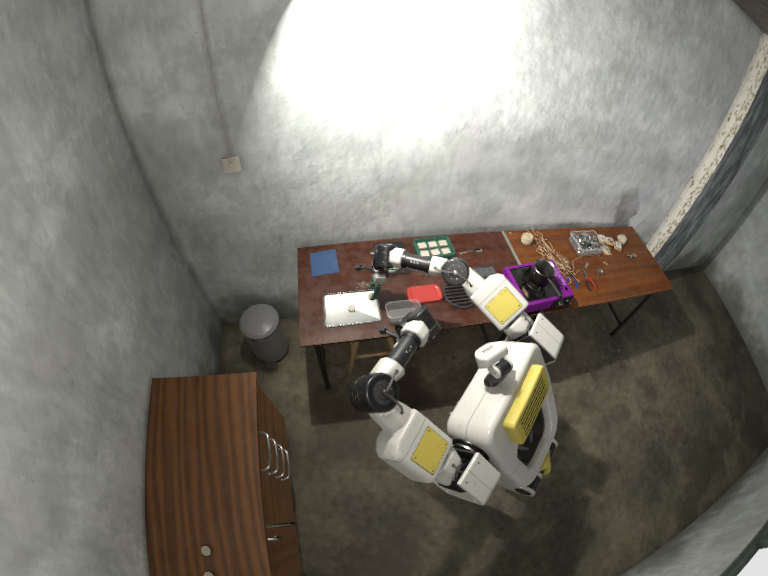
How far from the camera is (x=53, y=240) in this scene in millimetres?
698

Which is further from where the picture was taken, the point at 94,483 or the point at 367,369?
the point at 367,369

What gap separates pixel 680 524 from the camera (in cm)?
145.7

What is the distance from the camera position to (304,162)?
145.2 centimetres

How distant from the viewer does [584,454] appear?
1.876 metres

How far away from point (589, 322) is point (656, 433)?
1.097 meters

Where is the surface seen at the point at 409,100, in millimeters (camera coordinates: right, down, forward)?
(105, -775, 1290)

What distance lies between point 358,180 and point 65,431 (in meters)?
1.548

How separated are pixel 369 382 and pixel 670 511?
265.2 cm

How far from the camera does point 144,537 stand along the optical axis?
83.6 centimetres

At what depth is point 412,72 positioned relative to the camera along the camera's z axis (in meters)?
1.188

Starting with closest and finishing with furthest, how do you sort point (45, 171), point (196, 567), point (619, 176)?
point (45, 171) < point (196, 567) < point (619, 176)

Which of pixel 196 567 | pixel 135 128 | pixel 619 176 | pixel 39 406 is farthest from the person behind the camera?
pixel 619 176

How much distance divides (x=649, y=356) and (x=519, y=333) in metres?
2.154

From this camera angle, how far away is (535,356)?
105.8cm

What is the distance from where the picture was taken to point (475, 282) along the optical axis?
1225mm

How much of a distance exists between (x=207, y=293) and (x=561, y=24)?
2421mm

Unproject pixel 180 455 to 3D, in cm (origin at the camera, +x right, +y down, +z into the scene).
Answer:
(-78.2, 64.4, 106.7)

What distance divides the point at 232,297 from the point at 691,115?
3.242 m

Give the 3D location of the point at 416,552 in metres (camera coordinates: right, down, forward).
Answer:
(0.181, 1.474, 1.538)

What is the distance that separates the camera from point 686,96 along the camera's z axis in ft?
4.198

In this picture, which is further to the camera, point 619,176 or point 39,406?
point 619,176

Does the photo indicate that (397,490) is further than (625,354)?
No
